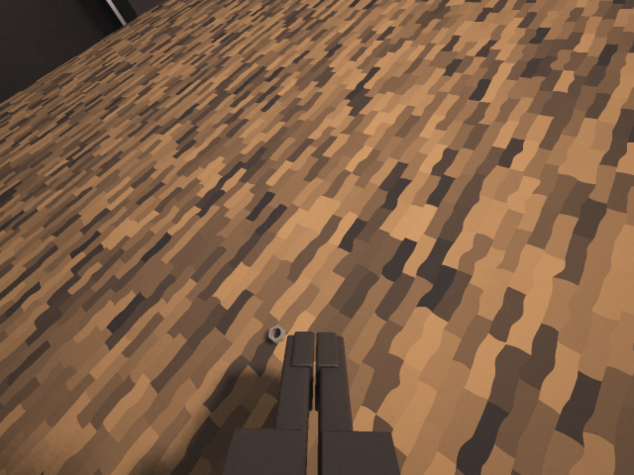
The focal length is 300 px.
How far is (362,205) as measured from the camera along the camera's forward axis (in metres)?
0.25

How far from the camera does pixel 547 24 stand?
1.066 ft

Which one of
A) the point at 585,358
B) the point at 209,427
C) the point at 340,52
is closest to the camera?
the point at 585,358

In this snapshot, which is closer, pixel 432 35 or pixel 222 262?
pixel 222 262

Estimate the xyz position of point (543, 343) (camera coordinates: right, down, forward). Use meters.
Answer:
(0.122, 0.057, 0.164)

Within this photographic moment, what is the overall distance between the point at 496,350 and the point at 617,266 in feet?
0.29

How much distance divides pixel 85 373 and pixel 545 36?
1.694 ft

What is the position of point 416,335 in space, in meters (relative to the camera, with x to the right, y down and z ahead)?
(0.059, 0.059, 0.181)

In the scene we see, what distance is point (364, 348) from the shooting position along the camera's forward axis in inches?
7.26

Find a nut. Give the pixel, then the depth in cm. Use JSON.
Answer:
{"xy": [273, 331], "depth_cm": 20.2}

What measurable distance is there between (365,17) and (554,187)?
1.231 feet

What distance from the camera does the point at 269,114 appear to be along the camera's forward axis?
0.36 m

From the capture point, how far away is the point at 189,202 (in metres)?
0.30

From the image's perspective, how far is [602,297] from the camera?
170mm

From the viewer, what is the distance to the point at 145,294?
0.817ft

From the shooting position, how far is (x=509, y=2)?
1.207ft

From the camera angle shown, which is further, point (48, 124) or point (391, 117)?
point (48, 124)

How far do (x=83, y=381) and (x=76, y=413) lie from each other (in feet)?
0.07
